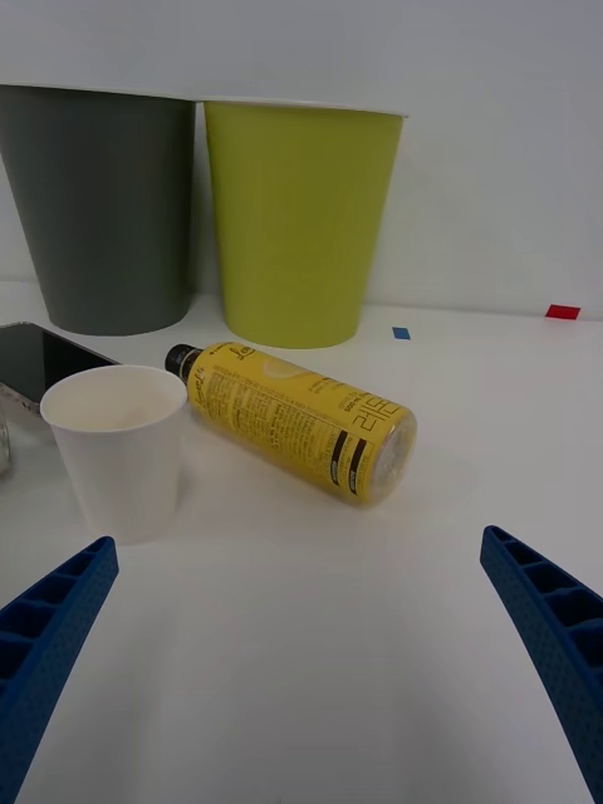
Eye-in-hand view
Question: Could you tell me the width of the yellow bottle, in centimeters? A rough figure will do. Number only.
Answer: 6

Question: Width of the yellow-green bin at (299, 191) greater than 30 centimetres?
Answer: no

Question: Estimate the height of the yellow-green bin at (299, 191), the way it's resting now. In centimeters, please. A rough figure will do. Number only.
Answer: 22

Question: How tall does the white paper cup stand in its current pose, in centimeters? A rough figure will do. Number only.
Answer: 8

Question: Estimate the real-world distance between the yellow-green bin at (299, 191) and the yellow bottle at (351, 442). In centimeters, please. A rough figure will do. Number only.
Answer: 26

